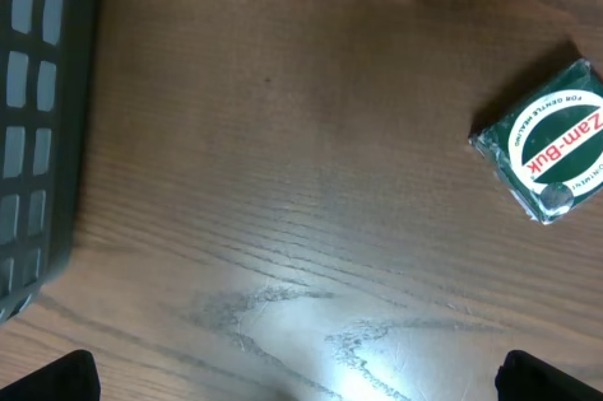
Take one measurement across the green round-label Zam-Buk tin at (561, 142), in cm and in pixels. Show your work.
Physical size ≈ 6.1 cm
Endpoints: (529, 98), (596, 191)
Size in the image = sqrt((596 - 529)^2 + (191 - 98)^2) = 115 px
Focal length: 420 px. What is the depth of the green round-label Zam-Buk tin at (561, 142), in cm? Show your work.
Distance = focal length * physical size / size in the image = 420 * 6.1 / 115 = 22.3 cm
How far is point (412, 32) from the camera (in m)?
0.241
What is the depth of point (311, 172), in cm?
26.4
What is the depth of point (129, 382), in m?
0.315
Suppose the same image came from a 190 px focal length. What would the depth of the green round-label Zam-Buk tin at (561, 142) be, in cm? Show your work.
Distance = focal length * physical size / size in the image = 190 * 6.1 / 115 = 10.1 cm
